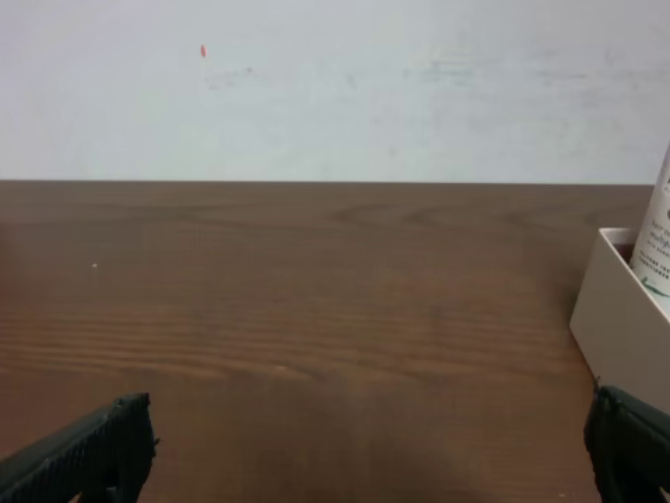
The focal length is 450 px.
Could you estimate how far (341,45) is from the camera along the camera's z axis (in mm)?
528

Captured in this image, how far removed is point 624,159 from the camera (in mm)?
572

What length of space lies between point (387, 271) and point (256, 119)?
0.282 metres

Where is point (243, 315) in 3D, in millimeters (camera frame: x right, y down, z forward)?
(-77, 54, 390)

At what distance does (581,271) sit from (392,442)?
26.9 cm

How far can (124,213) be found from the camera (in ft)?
1.845

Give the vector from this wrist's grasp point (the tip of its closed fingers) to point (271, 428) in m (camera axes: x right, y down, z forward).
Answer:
(-0.045, 0.079, 0.196)

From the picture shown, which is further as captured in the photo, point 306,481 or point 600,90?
point 600,90

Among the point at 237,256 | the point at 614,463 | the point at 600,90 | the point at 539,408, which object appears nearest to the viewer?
the point at 614,463

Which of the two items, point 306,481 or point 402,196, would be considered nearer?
point 306,481

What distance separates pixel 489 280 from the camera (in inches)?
16.42

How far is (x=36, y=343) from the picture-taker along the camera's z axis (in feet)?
1.214

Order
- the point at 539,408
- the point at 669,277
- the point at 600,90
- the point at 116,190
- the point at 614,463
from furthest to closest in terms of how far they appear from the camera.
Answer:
the point at 116,190, the point at 600,90, the point at 539,408, the point at 669,277, the point at 614,463

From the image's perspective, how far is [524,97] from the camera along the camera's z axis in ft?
1.772

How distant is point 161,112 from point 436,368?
0.475 metres

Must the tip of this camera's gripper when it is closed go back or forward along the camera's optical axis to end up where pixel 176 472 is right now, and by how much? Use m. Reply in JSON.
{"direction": "forward", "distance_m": 0.172}

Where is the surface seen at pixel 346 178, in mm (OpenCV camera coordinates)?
(17, -100, 618)

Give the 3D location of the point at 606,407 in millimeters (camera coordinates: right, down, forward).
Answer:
(53, 31, 85)

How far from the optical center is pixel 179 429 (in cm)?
29.3

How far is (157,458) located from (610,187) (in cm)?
60.5

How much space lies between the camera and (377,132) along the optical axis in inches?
22.81

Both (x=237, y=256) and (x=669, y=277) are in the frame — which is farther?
(x=237, y=256)

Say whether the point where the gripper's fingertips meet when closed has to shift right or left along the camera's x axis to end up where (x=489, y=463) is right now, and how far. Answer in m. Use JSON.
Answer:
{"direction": "right", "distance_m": 0.087}

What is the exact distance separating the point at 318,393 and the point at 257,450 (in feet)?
0.182

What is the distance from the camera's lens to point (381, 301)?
0.399 metres

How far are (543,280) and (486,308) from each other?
7.5 centimetres

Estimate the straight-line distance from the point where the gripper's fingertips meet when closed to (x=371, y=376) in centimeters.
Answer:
23.7
